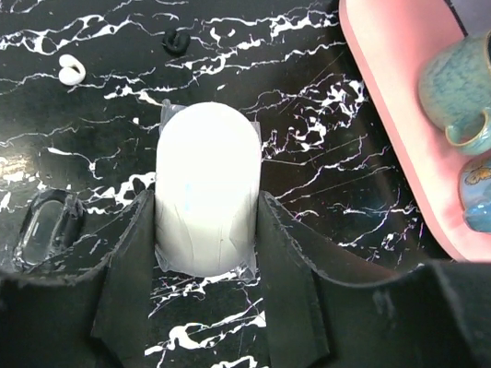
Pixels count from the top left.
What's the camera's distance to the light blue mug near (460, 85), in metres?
0.349 m
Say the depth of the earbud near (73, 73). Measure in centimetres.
32.6 cm
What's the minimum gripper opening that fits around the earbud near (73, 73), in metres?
0.022 m
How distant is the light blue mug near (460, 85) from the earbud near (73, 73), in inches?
14.5 in
